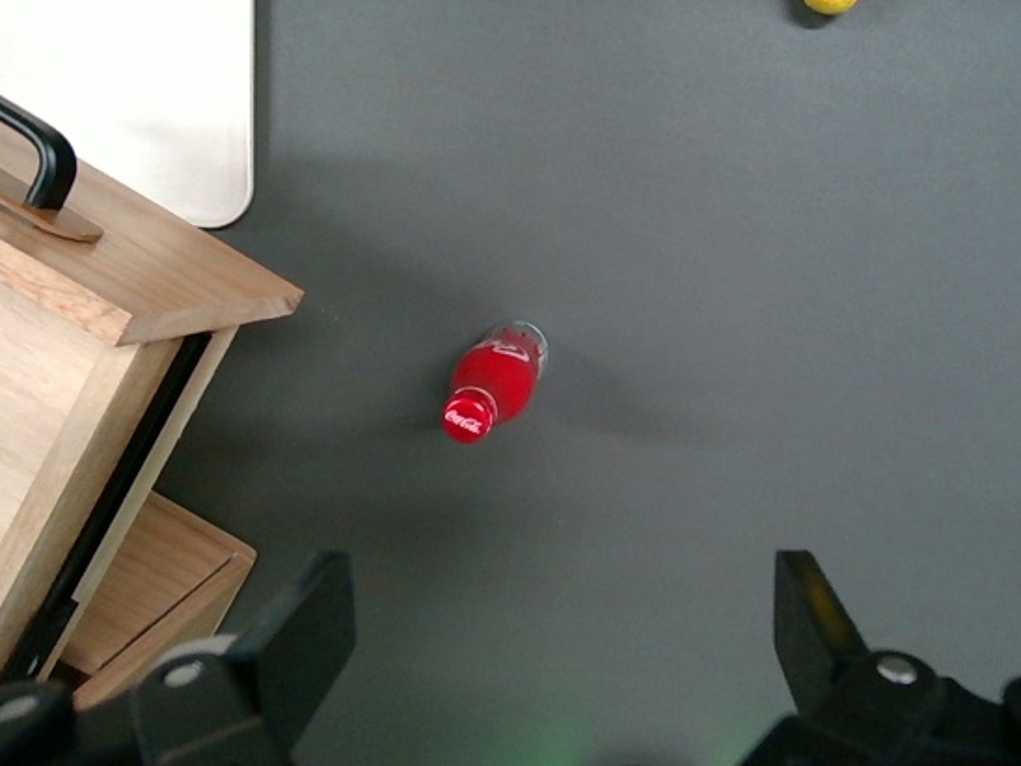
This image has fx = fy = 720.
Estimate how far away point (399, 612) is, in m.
0.624
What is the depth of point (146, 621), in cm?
49.8
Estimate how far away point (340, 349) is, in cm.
59.1
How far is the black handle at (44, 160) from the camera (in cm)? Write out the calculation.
Actual size ≈ 3.9 cm
Opposite edges: (28, 113), (60, 208)
Size in the image = √((60 - 28)² + (208 - 113)²) = 100 px
Depth = focal length × actual size / size in the image = 720 × 3.9 / 100 = 28.1 cm
